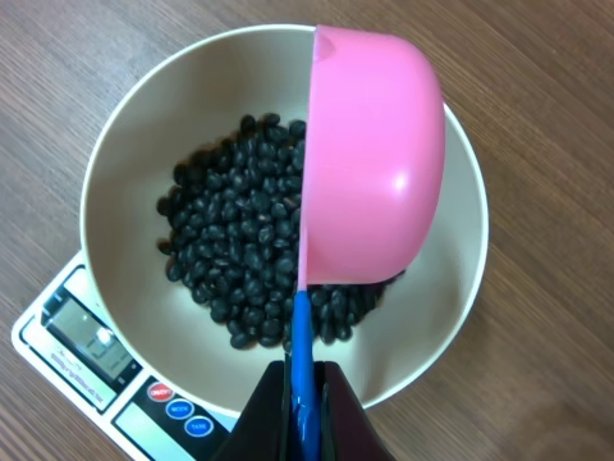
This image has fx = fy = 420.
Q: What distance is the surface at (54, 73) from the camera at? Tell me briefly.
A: Seen from the camera, the surface at (54, 73) lies at a depth of 278 millimeters.
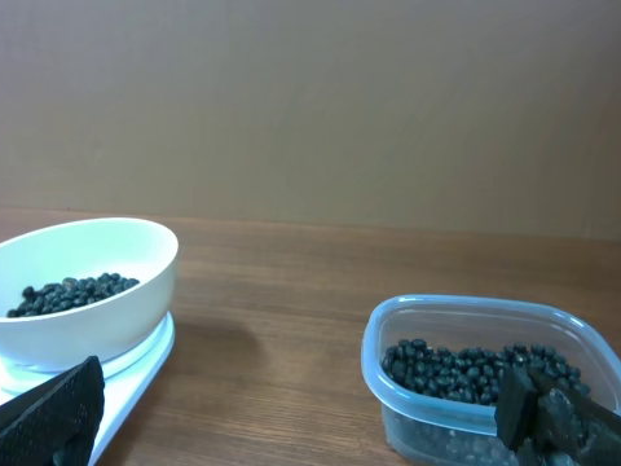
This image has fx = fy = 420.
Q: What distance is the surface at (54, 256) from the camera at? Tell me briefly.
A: Seen from the camera, the surface at (54, 256) lies at a depth of 396 millimeters.
